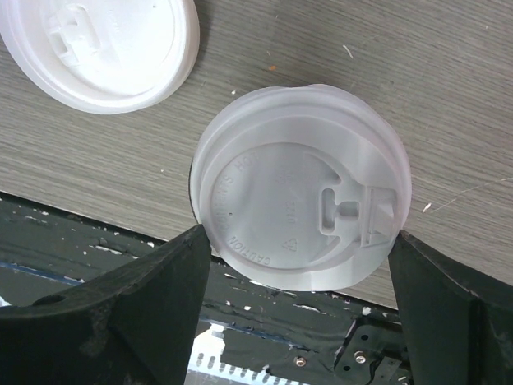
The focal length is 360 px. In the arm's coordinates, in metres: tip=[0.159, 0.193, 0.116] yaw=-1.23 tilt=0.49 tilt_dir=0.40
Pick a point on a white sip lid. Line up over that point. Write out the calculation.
White sip lid: at (302, 187)
Spot straight below the gripper: (299, 235)
Error right in the picture ≈ 0.001 m
Error up in the picture ≈ 0.025 m
Picture right, in the arm's axes = (cos(yaw), sin(yaw)) = (cos(-1.23), sin(-1.23)) = (0.334, -0.942)
Picture up, in the arm's axes = (-sin(yaw), cos(yaw)) = (0.942, 0.334)
Move = error right * picture right + error up * picture up = 0.001 * (0.334, -0.942) + 0.025 * (0.942, 0.334) = (0.024, 0.007) m
Target = tip + move = (0.159, 0.193) + (0.024, 0.007) = (0.183, 0.200) m
Distance to move = sqrt(0.024^2 + 0.007^2) = 0.025 m
Already lined up (within 0.02 m)? 0.025 >= 0.02, so no
